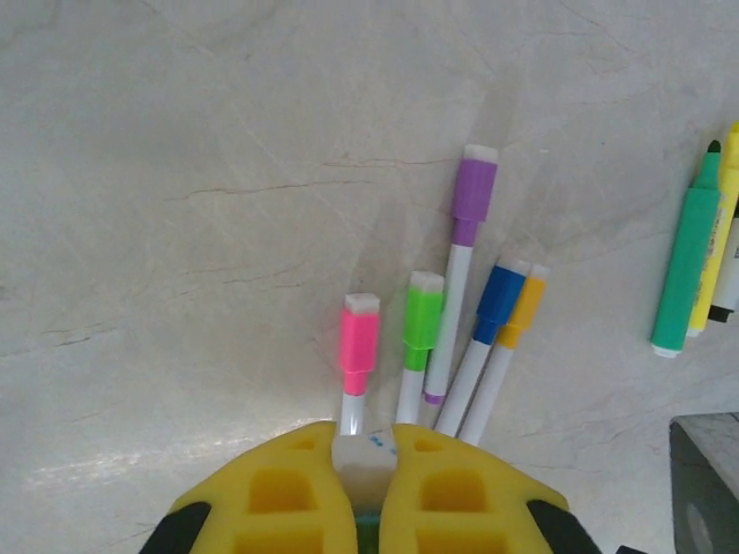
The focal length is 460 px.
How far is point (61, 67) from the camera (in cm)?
12.6
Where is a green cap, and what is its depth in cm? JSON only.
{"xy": [424, 302], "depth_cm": 18.3}
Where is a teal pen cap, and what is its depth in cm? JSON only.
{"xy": [701, 199], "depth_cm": 24.4}
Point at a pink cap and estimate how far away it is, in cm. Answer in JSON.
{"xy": [360, 314], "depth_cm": 17.3}
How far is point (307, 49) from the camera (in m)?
0.152
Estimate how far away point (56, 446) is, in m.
0.149
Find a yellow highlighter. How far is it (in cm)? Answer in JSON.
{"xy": [730, 164], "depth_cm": 24.6}
